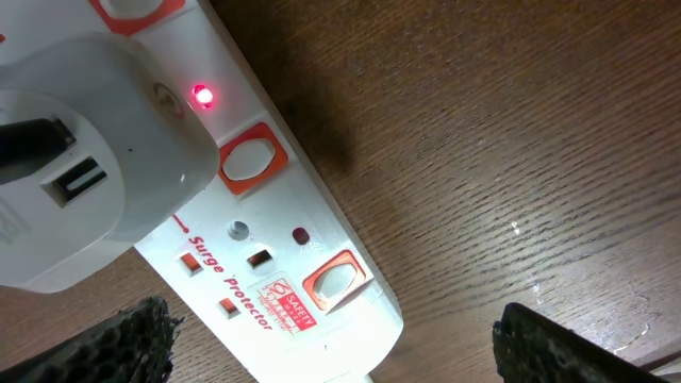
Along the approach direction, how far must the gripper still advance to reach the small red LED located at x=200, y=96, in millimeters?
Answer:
34
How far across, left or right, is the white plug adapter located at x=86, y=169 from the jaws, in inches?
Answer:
2 left
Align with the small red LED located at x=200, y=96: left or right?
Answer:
left
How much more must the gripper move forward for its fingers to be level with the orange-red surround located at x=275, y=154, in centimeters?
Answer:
4
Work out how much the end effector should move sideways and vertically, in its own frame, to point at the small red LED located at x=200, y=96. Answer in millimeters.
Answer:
41 left; 54 up
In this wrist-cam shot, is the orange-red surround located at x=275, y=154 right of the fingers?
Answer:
No
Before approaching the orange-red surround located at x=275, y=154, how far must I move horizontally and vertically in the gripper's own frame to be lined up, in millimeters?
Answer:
20 left; 35 up
